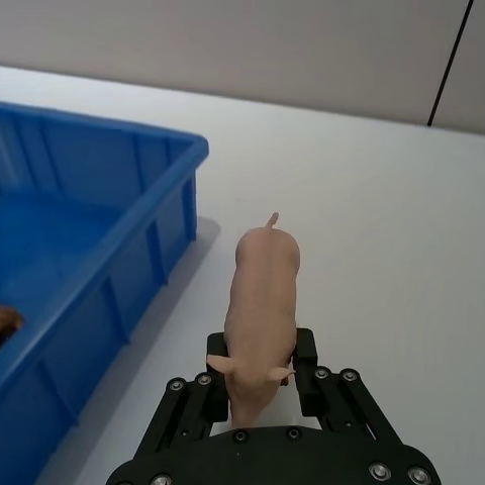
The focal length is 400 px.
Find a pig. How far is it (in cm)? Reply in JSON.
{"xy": [263, 287], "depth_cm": 16.8}
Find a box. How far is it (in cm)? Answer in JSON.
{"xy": [170, 147], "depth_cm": 26.4}
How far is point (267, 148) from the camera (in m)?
0.413
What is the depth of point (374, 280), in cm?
27.1
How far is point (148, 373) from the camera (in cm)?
20.7
